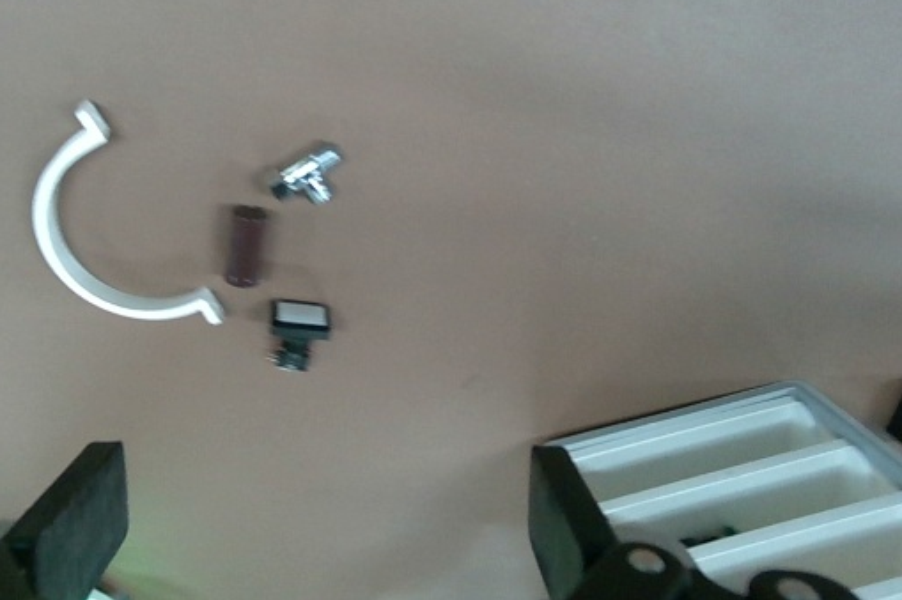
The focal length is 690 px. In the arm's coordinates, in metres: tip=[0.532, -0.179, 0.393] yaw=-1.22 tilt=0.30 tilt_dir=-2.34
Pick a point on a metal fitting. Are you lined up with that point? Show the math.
Metal fitting: pixel (303, 177)
Spot straight below the gripper: (287, 129)
Offset right in the picture ≈ 0.010 m
Offset up in the picture ≈ -0.036 m
Picture right, in the arm's axes = (cos(yaw), sin(yaw)) = (cos(-1.22), sin(-1.22)) = (0.344, -0.939)
Picture up, in the arm's axes = (-sin(yaw), cos(yaw)) = (0.939, 0.344)
Move = offset right · picture right + offset up · picture up = 0.010 · (0.344, -0.939) + (-0.036) · (0.939, 0.344) = (-0.030, -0.022) m
New position = tip + move = (0.532, -0.179) + (-0.030, -0.022) = (0.502, -0.201) m
Distance to move = √((-0.030)² + (-0.022)²) = 0.037 m
Lined up (within 0.02 m)? 0.037 ≥ 0.02, so no
